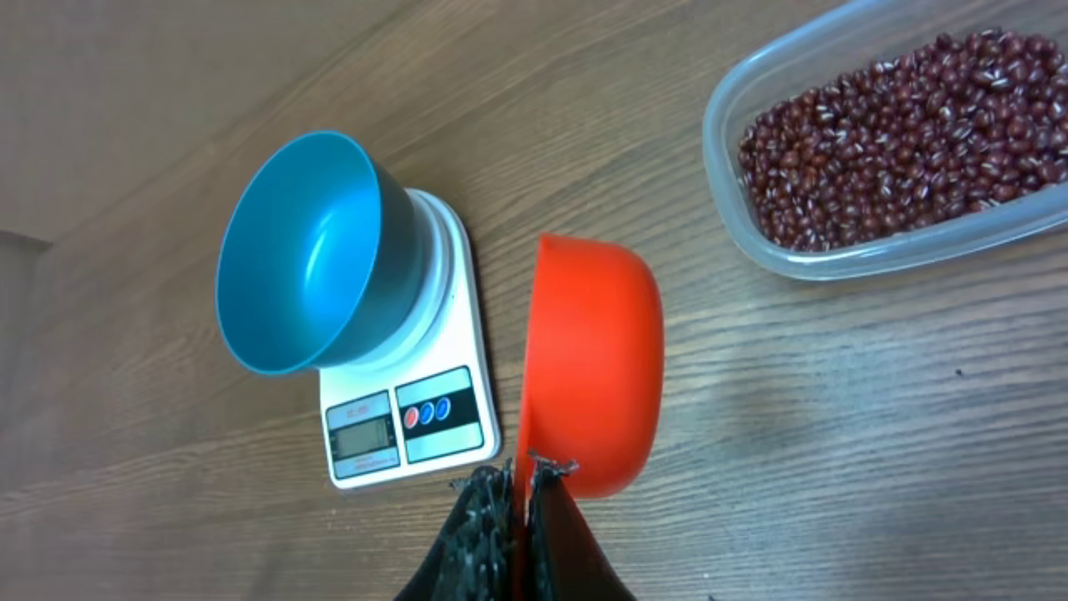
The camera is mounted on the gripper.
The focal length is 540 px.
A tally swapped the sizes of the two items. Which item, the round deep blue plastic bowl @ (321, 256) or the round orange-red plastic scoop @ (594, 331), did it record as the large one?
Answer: the round orange-red plastic scoop
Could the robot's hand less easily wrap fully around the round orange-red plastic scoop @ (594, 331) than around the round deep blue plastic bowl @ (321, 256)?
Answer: no
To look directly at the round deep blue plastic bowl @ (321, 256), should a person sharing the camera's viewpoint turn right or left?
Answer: left
